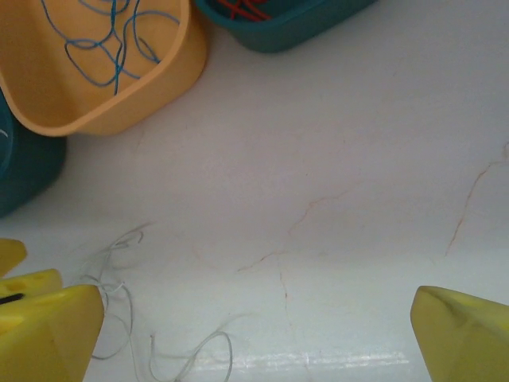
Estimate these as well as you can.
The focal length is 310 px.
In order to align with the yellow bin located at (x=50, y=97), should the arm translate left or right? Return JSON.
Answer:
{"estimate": "left"}
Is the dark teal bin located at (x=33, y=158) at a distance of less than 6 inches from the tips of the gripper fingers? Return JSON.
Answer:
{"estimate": false}
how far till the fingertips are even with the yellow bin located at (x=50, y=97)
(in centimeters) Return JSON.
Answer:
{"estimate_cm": 21.0}
